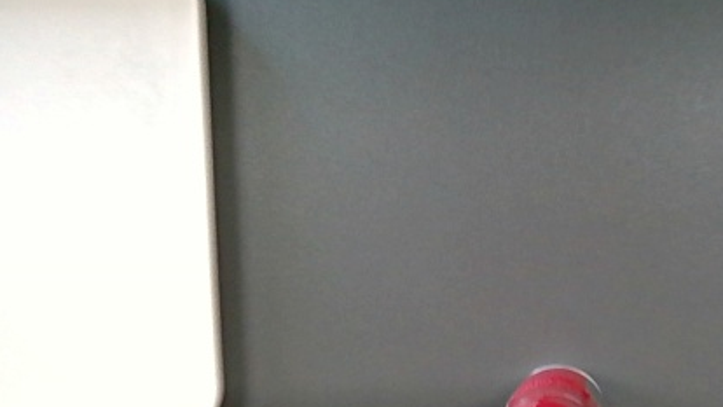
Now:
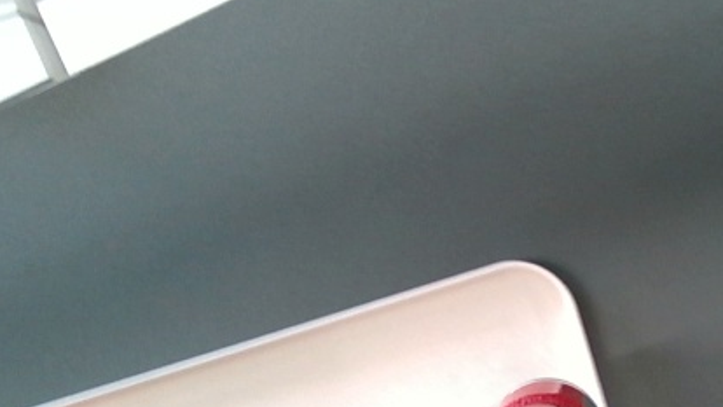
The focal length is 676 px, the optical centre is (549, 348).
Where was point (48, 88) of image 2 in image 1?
out of view
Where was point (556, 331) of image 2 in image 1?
[183, 34]
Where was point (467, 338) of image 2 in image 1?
[88, 10]
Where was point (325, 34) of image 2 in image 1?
out of view
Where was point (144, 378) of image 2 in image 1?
out of view
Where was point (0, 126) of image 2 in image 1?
out of view
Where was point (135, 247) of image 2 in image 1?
out of view
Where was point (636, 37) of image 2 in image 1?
out of view
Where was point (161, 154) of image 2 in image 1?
out of view
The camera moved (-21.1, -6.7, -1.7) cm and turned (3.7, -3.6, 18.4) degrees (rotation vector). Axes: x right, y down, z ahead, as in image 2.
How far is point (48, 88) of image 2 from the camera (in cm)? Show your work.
In image 1: out of view, so can't triangulate
Depth ≈ 39.3 cm
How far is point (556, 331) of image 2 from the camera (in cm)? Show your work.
In image 1: (183, 34)
Lens distortion: small
Without the rotation = (183, 34) rotated by (-3.7, 3.6, -18.4) degrees = (174, 211)
Parallax in x = 174 - 556 = -382 px
Pixels from centre = 174 - 549 = -375 px
Depth = (focal length * move right - pixels from centre * move ahead) / parallax = (676 * (-21.1) - (-375) * (-1.7)) / (-382) = (-14263.6 - 637.5) / (-382) = -14901.1 / (-382) = 39.0 cm
